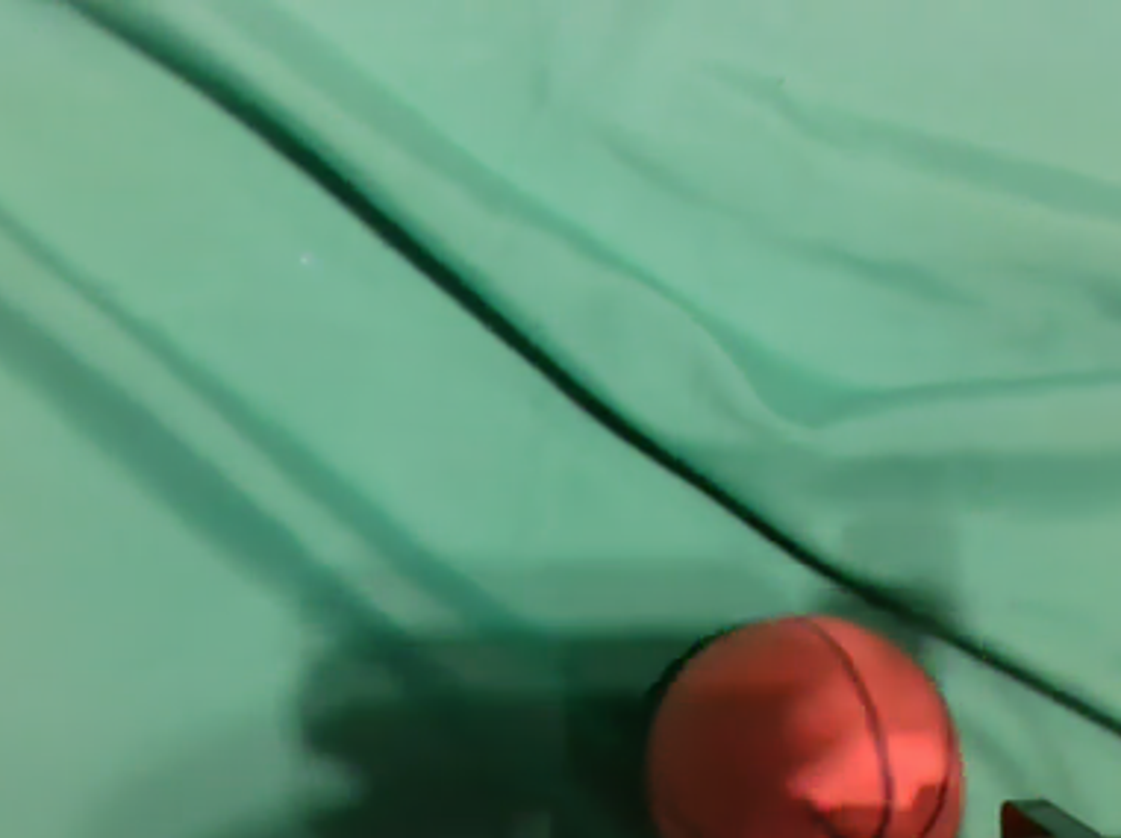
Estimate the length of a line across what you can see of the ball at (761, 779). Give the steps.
Physical size ~ 5.7 cm
Edges: (658, 826), (940, 700)
Size in the image = sqrt((940 - 658)**2 + (826 - 700)**2) = 309 px
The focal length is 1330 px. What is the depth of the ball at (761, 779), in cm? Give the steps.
Distance = focal length * physical size / size in the image = 1330 * 5.7 / 309 = 24.5 cm
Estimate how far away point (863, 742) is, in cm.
23.6
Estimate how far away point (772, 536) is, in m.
0.282
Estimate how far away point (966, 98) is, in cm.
28.6
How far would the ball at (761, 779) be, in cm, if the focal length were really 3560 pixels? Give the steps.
Distance = focal length * physical size / size in the image = 3560 * 5.7 / 309 = 65.7 cm
